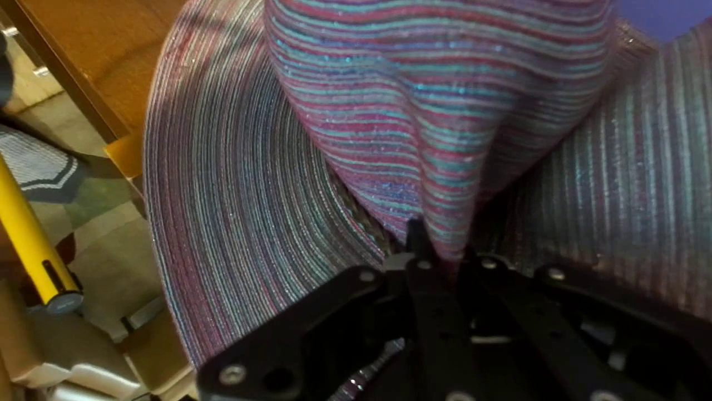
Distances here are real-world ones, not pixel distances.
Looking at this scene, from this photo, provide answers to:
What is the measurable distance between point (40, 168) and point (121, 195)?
1.376 feet

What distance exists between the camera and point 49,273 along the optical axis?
2.740ft

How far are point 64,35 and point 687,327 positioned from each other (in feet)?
1.26

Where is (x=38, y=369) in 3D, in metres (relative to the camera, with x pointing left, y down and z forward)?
(1.073, 0.561, 1.369)

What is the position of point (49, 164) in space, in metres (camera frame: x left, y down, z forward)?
(1.231, -0.150, 1.629)

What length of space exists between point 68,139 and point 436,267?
1.97m

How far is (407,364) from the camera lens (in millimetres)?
88

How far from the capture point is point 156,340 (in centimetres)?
235.6

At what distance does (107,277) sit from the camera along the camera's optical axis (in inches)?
89.95

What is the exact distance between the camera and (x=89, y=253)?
2096 mm

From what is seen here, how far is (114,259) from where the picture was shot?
2235mm

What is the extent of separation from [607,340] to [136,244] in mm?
2537

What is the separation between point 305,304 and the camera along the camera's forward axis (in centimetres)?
10.6

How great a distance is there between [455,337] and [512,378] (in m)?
0.01

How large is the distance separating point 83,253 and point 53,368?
0.79 metres

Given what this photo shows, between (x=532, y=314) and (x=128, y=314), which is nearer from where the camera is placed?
(x=532, y=314)

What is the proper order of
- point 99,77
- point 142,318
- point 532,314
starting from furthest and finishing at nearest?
1. point 142,318
2. point 99,77
3. point 532,314

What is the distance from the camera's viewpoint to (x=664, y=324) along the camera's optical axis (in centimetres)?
9.7

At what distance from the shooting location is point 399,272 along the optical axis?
13.0 cm

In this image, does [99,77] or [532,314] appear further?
[99,77]

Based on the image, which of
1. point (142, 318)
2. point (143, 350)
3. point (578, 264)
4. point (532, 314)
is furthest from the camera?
point (142, 318)

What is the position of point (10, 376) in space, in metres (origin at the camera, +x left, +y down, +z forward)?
(1.136, 0.571, 1.336)

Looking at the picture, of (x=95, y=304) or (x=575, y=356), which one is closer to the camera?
(x=575, y=356)
